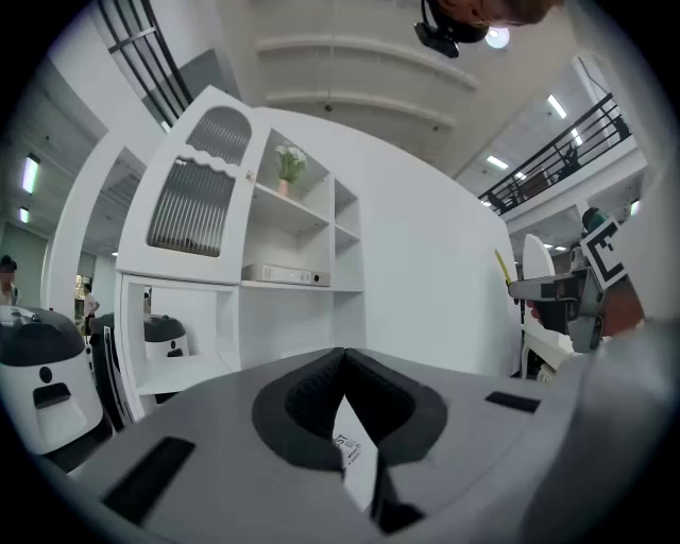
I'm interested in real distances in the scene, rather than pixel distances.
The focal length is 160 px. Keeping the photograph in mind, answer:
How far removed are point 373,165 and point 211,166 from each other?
147.6 cm

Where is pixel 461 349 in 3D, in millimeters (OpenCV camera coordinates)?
(1106, 731, 1201)

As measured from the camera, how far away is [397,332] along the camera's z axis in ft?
3.72

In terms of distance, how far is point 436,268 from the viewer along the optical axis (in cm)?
128.4

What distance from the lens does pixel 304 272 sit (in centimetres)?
58.1

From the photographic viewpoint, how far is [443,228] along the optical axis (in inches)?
54.26

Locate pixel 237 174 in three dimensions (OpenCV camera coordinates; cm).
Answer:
(-30.7, -28.1, 38.3)

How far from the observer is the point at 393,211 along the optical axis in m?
1.32

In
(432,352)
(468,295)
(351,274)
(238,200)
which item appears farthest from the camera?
(468,295)

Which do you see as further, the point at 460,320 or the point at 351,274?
the point at 460,320

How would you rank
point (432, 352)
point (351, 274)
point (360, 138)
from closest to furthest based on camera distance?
point (351, 274)
point (432, 352)
point (360, 138)

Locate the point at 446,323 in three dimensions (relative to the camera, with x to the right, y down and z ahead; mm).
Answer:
(905, 462, 1213)

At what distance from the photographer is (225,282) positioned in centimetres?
35.2

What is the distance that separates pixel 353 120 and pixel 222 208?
4470 mm

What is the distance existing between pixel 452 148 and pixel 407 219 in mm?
5055

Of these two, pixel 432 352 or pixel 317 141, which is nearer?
pixel 432 352

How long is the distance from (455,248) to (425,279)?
1.688 ft

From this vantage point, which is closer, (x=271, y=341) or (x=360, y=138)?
(x=271, y=341)

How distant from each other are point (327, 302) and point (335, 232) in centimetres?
49.6

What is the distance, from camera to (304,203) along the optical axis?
2.932ft

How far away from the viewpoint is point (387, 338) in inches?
43.95

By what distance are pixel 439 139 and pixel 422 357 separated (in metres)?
5.75

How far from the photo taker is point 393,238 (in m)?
1.27
